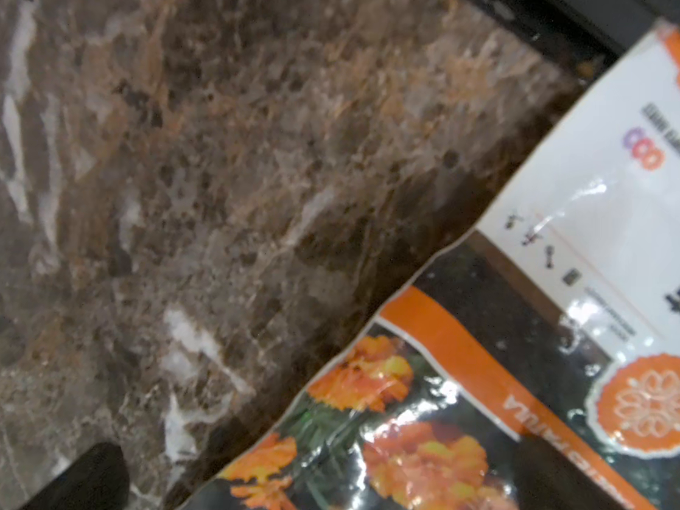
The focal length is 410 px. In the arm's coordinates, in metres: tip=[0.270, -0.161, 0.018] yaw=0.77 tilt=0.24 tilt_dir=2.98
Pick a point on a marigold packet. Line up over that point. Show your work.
Marigold packet: pixel (658, 314)
Going straight down, the gripper lands at: (323, 448)
Error right in the picture ≈ 0.065 m
Error up in the picture ≈ 0.038 m
Picture right, in the arm's axes = (cos(yaw), sin(yaw)) = (cos(0.77), sin(0.77)) = (0.718, 0.696)
Picture up, in the arm's axes = (-sin(yaw), cos(yaw)) = (-0.696, 0.718)
Move = error right × picture right + error up × picture up = 0.065 × (0.718, 0.696) + 0.038 × (-0.696, 0.718) = (0.020, 0.073) m
Target = tip + move = (0.270, -0.161) + (0.020, 0.073) = (0.290, -0.088) m
Length of the move = √(0.020² + 0.073²) = 0.076 m
Lined up to begin with (within 0.02 m)? 0.076 ≥ 0.02, so no
